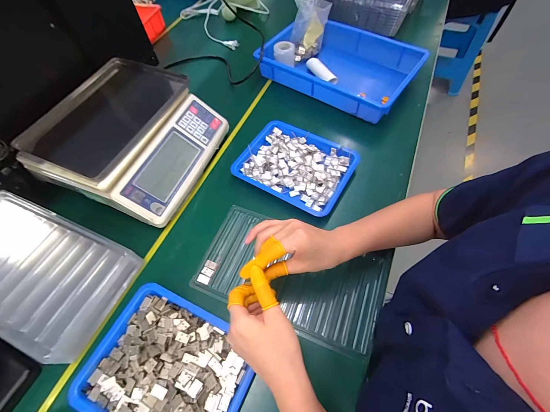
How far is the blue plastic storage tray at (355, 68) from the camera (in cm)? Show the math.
Endpoints: (265, 43), (404, 89)
Physical size ≈ 37.9 cm
Size in pixels = √((404 - 265)² + (89 - 43)²) = 146 px
Focal length ≈ 260 px
Distance from the camera = focal length · physical size / size in pixels = 260 · 37.9 / 146 = 67.5 cm
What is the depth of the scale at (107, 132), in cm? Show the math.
Endpoints: (32, 123), (173, 217)
Physical size ≈ 34.5 cm
Size in pixels = √((173 - 32)² + (217 - 123)²) = 169 px
Distance from the camera = focal length · physical size / size in pixels = 260 · 34.5 / 169 = 53.1 cm
